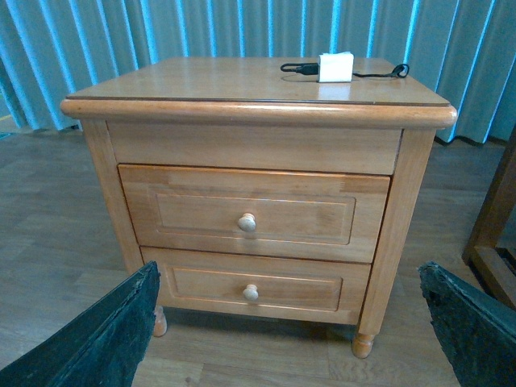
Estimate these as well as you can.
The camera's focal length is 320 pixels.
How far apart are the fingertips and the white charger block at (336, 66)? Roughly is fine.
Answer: 431 millimeters
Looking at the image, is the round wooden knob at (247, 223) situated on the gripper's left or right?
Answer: left
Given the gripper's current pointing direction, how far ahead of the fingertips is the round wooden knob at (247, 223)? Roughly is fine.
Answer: 296 millimeters
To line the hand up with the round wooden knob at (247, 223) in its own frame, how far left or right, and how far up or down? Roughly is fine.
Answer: left: 24 millimeters, then down: 188 millimeters
